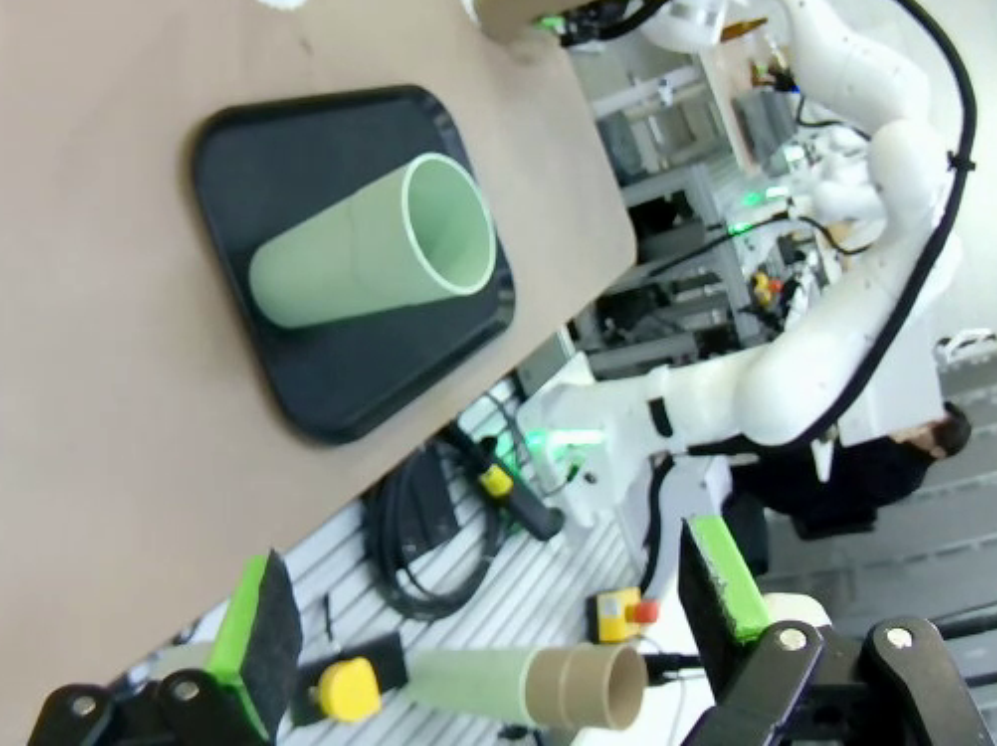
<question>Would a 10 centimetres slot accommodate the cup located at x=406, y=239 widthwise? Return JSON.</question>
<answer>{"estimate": true}</answer>
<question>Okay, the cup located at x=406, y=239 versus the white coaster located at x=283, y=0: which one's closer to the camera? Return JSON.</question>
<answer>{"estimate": "cup"}</answer>
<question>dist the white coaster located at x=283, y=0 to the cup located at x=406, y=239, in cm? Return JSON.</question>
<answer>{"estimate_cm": 32.6}</answer>
